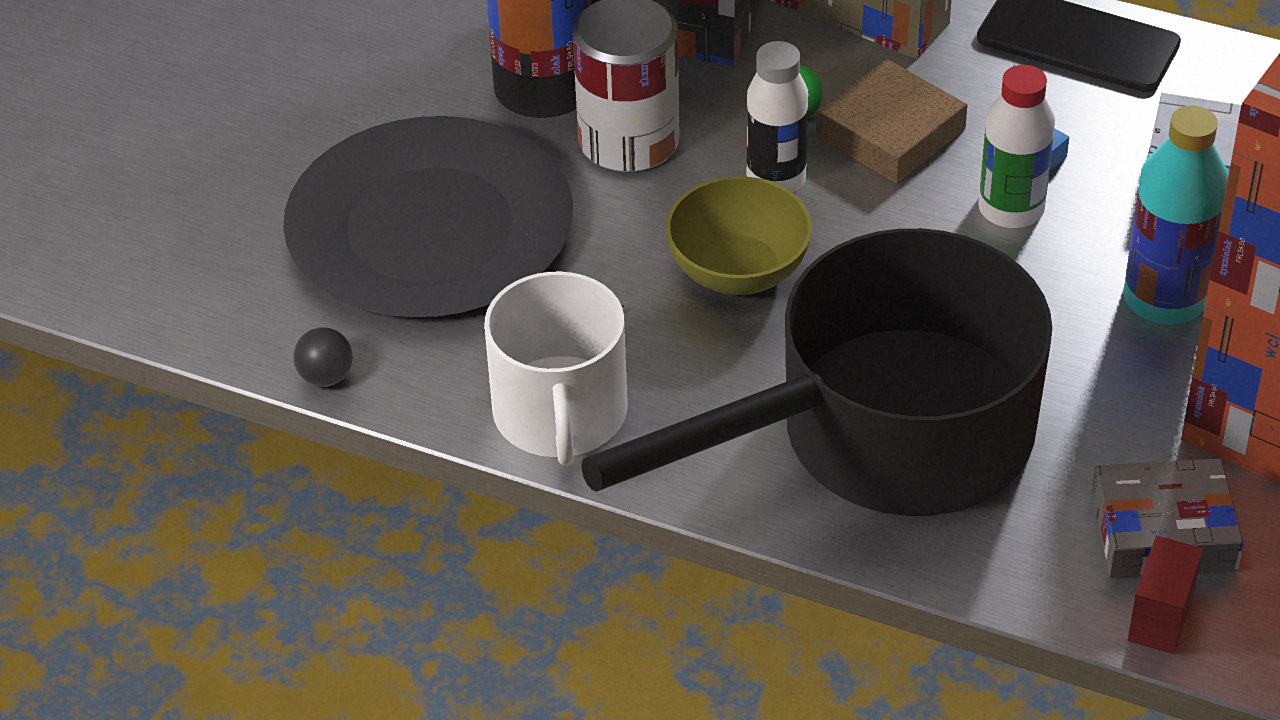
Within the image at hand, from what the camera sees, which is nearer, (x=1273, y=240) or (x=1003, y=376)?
(x=1273, y=240)

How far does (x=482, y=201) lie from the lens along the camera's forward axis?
1975 mm

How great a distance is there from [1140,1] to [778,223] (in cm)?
141.1

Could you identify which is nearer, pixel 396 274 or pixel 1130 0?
pixel 396 274

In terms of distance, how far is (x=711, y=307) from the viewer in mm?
1903

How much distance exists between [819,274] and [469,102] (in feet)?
1.229

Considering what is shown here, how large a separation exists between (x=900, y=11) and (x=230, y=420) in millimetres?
1018

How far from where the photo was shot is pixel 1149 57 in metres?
2.059

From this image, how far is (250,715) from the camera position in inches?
100.40

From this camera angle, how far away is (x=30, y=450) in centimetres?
278.1

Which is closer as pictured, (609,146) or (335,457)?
(609,146)

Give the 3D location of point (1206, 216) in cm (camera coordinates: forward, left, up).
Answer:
(181.1, -37.2, 9.4)

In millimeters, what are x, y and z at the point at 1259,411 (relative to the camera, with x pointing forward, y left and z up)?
(1750, -393, -33)

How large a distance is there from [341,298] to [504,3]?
25.0 cm

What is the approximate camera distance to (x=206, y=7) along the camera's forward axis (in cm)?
213.7

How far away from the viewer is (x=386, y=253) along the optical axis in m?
1.941

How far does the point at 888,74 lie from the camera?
79.78 inches

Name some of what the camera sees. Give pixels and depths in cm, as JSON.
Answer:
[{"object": "bowl", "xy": [738, 234], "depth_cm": 194.5}, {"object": "ball", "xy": [323, 356], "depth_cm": 183.2}]
